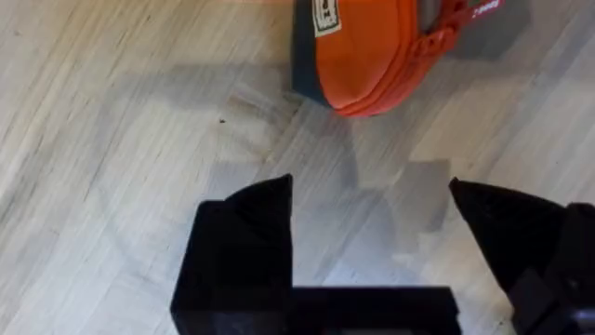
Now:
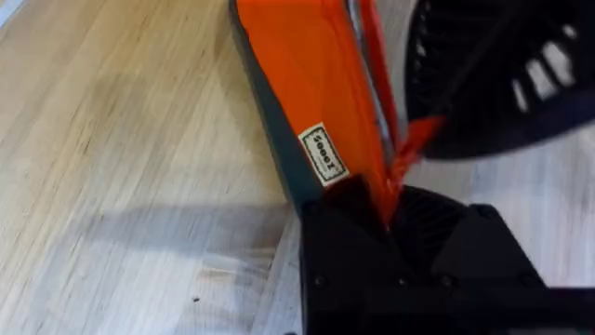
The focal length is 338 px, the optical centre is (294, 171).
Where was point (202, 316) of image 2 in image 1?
[224, 137]
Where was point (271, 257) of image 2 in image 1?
[298, 103]
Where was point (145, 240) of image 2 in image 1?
[185, 53]
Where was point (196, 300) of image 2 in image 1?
[222, 121]
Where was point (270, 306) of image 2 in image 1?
[286, 147]
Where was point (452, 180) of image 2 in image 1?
[504, 80]
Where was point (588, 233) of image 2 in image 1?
out of view
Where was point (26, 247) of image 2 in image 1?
[76, 29]
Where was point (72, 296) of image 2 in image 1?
[114, 86]
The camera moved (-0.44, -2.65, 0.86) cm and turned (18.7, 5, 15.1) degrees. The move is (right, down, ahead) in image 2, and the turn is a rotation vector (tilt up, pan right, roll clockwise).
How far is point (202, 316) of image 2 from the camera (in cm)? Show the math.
Match in image 1: (224, 137)
Lens distortion: small
Corrected for the turn = (224, 137) rotated by (-18.7, -5, -15.1) degrees = (198, 273)
Disparity in y = 273 - 316 = -43 px
Pixels from centre = 273 - 171 = 102 px
Depth = (focal length × move down - pixels from centre × move ahead) / disparity = (338 × (-2.65) - 102 × 0.86) / (-43) = (-895.7 - 87.72) / (-43) = -983.42 / (-43) = 22.9 cm
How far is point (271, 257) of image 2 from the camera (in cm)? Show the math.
Match in image 1: (298, 103)
Lens distortion: small
Corrected for the turn = (298, 103) rotated by (-18.7, -5, -15.1) degrees = (265, 218)
Disparity in y = 218 - 257 = -39 px
Pixels from centre = 218 - 171 = 47 px
Depth = (focal length × move down - pixels from centre × move ahead) / disparity = (338 × (-2.65) - 47 × 0.86) / (-39) = (-895.7 - 40.42) / (-39) = -936.12 / (-39) = 24.0 cm
